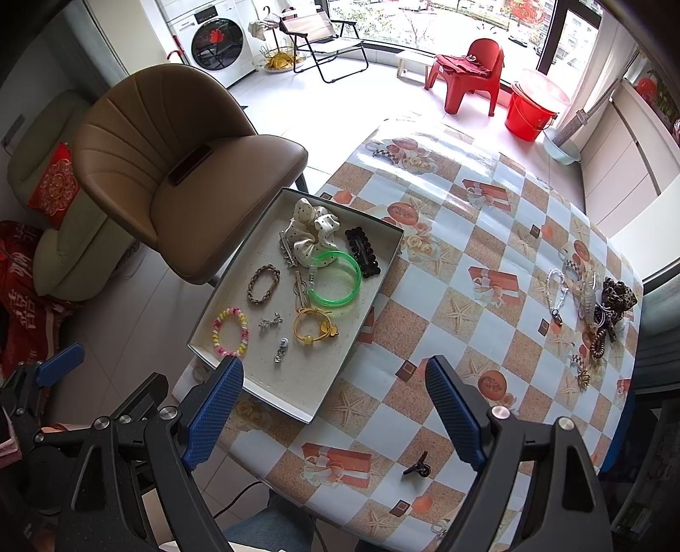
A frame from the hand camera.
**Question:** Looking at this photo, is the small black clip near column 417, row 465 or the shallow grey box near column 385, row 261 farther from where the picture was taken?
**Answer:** The shallow grey box.

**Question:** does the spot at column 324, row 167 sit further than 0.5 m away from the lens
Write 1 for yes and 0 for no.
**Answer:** 1

